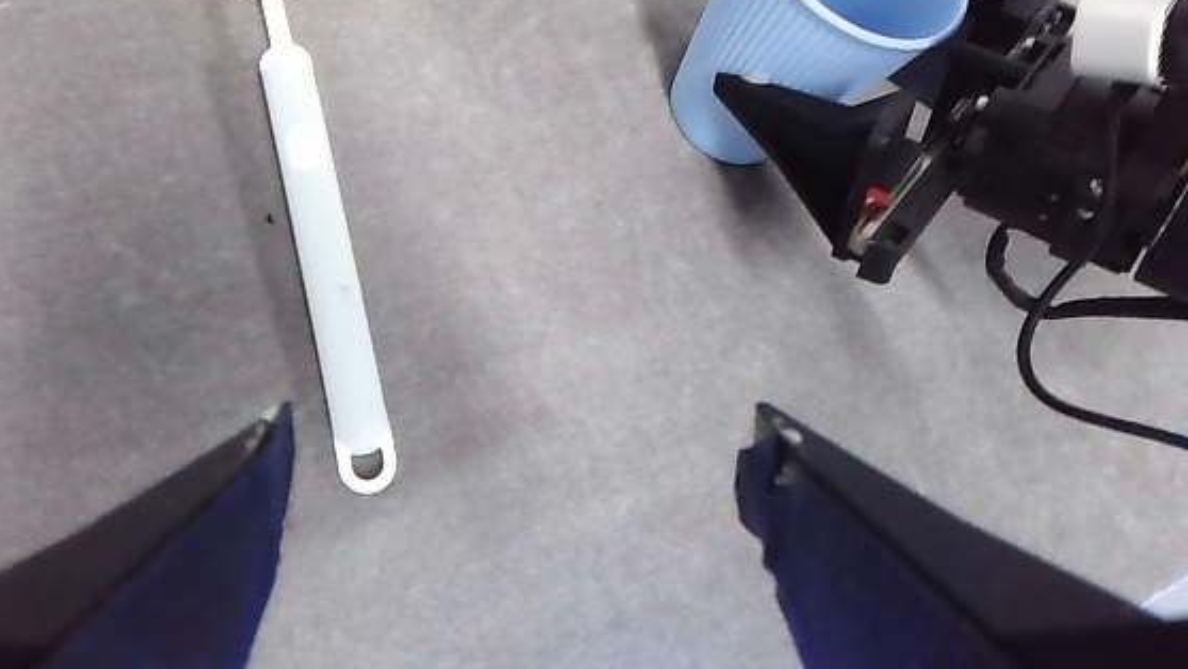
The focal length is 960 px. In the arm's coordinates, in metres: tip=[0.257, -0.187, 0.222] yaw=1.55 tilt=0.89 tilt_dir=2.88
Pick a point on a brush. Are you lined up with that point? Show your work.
Brush: pixel (318, 233)
Going straight down, the gripper lands at: (332, 652)
Error right in the image ≈ -0.020 m
Error up in the image ≈ 0.135 m
Image right, in the arm's axes = (cos(yaw), sin(yaw)) = (cos(1.55), sin(1.55)) = (0.021, 1.000)
Image up, in the arm's axes = (-sin(yaw), cos(yaw)) = (-1.000, 0.021)
Move = error right × image right + error up × image up = -0.020 × (0.021, 1.000) + 0.135 × (-1.000, 0.021) = (-0.135, -0.017) m
New position = tip + move = (0.257, -0.187) + (-0.135, -0.017) = (0.122, -0.204) m
Length of the move = √((-0.135)² + (-0.017)²) = 0.136 m
Lined up (within 0.02 m)? 0.136 ≥ 0.02, so no
